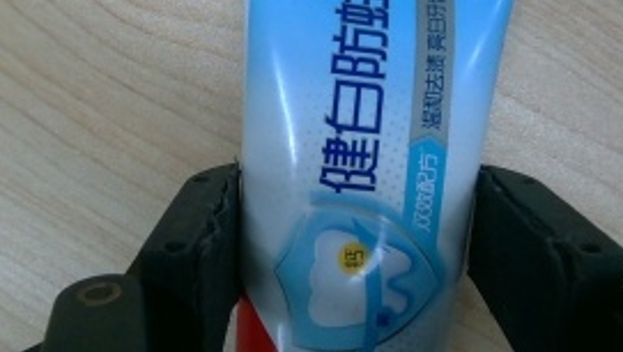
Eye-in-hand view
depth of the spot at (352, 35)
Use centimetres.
about 9.4 centimetres
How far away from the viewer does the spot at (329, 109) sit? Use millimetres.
about 92 millimetres
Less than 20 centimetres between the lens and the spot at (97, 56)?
yes
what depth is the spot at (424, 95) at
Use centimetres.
about 9.4 centimetres
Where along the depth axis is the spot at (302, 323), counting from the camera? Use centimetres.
about 8.1 centimetres
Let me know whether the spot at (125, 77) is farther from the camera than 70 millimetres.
yes
